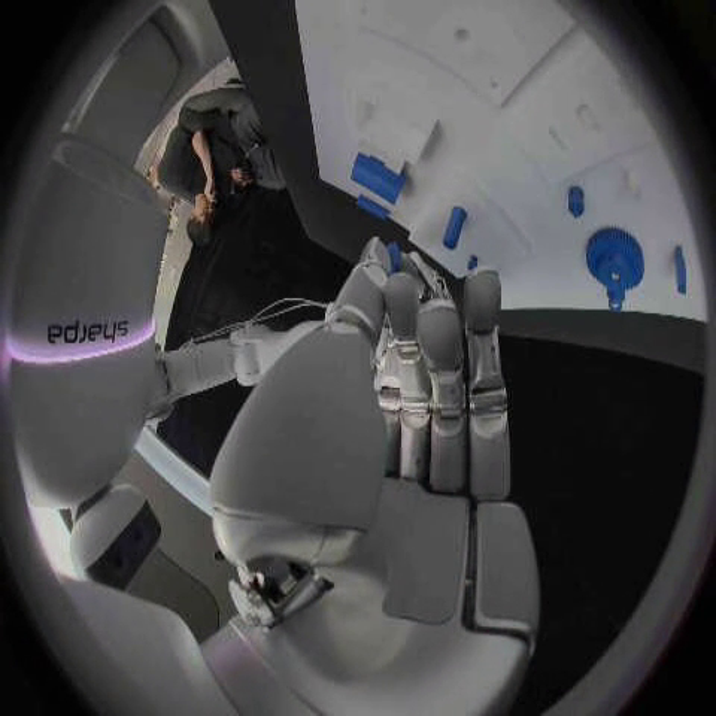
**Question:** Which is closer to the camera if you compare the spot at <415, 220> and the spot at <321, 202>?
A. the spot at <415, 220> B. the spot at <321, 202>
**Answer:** A

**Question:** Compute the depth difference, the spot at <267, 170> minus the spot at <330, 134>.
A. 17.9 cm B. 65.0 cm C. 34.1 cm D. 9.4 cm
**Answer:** B

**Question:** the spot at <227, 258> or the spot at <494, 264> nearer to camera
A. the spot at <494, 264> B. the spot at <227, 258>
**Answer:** A

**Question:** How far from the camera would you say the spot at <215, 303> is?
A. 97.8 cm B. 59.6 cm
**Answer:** A

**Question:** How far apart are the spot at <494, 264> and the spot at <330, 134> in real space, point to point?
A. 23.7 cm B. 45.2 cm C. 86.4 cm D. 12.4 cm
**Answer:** A

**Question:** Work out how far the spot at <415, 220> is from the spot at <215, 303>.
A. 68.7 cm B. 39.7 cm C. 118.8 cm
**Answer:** C

